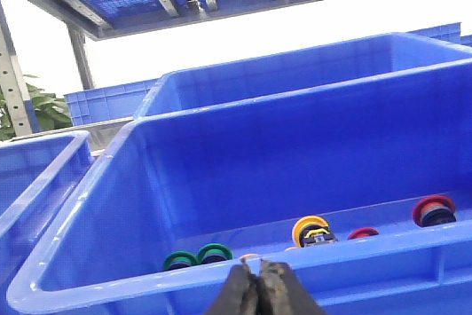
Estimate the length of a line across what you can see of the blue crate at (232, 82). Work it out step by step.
Physical size ≈ 43.2 cm
Edge pixels: (145, 97), (446, 43)
Apparent size = √((446 − 145)² + (97 − 43)²) = 306 px
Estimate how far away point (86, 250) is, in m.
0.30
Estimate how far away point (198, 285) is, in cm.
20.5
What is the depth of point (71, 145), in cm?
44.9
